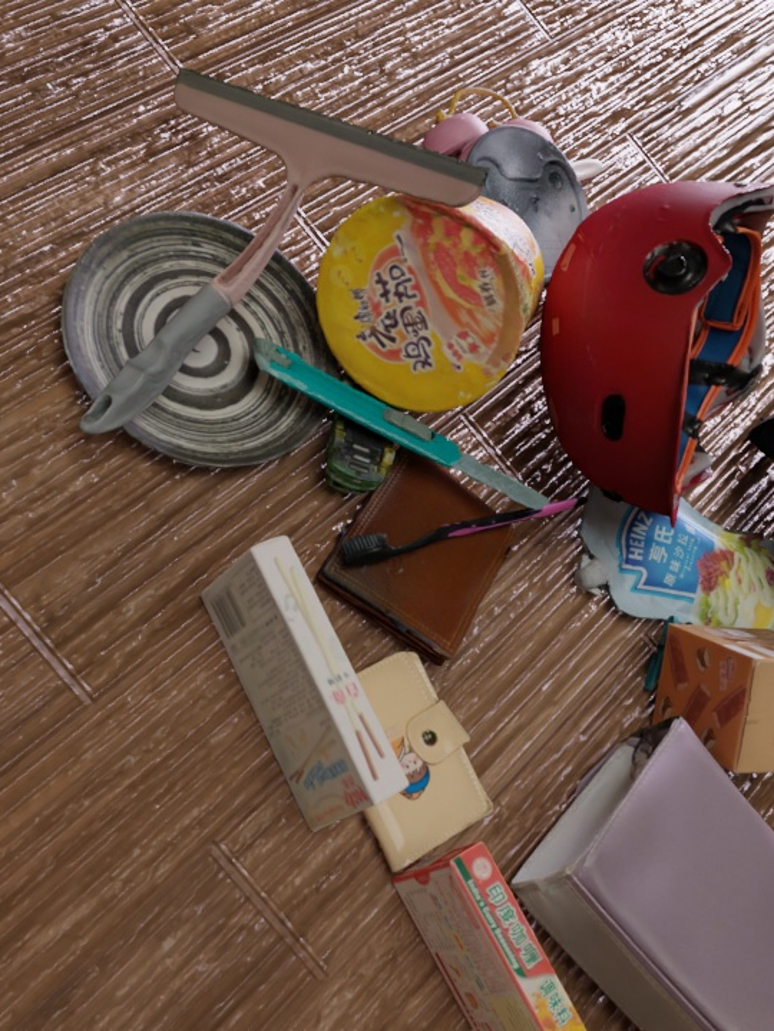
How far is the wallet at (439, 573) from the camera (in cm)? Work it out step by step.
Edge pixels: (470, 490), (378, 622)
True size ~ 10.4 cm
Size in the image = sqrt((470 - 378)**2 + (622 - 490)**2) = 161 px
Focal length ~ 1320 px
Depth = focal length * true size / size in the image = 1320 * 10.4 / 161 = 85.3 cm
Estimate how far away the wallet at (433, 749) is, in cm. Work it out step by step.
Edge pixels: (365, 667), (447, 842)
True size ~ 11.7 cm
Size in the image = sqrt((447 - 365)**2 + (842 - 667)**2) = 193 px
Depth = focal length * true size / size in the image = 1320 * 11.7 / 193 = 80.0 cm
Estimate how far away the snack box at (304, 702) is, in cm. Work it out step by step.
Edge pixels: (241, 555), (362, 811)
True size ~ 16.0 cm
Size in the image = sqrt((362 - 241)**2 + (811 - 555)**2) = 283 px
Depth = focal length * true size / size in the image = 1320 * 16.0 / 283 = 74.6 cm
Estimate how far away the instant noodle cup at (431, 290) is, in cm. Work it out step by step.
Edge pixels: (316, 300), (540, 300)
True size ~ 14.7 cm
Size in the image = 540 - 316 = 224 px
Depth = focal length * true size / size in the image = 1320 * 14.7 / 224 = 86.6 cm
